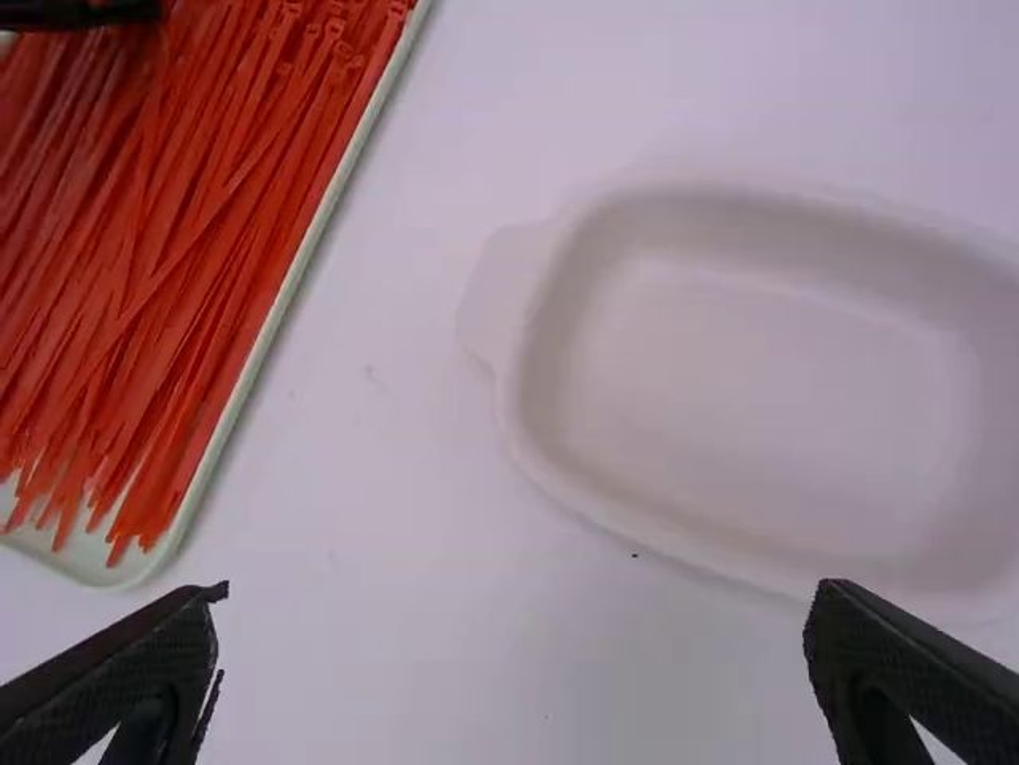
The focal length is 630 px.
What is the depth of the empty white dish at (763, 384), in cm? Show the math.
True span ≈ 14.6 cm
Opposite edges: (738, 190), (738, 577)
Span in pixels = 577 − 190 = 387 px
Distance = focal length × true span ÷ span in pixels = 630 × 14.6 ÷ 387 = 23.8 cm
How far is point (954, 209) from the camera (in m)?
0.264
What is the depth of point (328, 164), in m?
0.315
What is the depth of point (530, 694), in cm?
24.2
